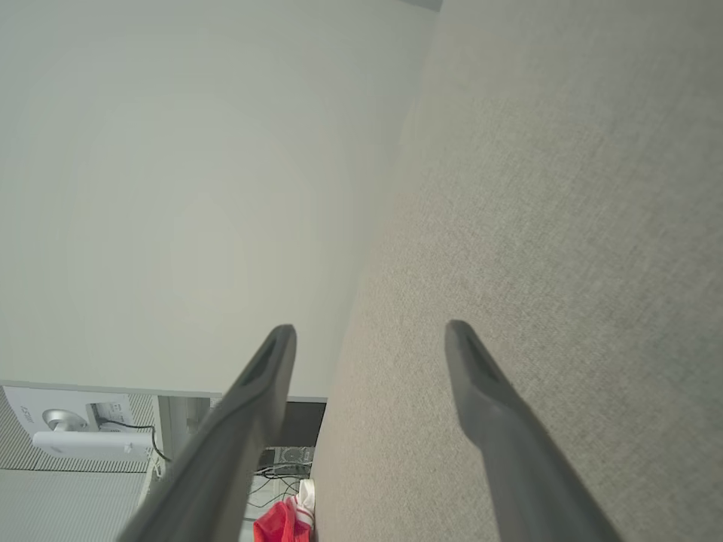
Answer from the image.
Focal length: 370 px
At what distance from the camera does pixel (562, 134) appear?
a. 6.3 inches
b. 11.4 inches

a.

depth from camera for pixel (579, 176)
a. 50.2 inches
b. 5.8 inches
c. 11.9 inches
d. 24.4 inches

b.

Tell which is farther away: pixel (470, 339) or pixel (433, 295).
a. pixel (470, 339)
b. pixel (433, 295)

b.

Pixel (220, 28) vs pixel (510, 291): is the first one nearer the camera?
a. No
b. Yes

a.

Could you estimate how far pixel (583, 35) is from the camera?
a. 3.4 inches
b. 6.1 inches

b.

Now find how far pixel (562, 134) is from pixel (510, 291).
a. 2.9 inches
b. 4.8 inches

a.

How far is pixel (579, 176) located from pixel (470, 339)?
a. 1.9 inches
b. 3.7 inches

b.

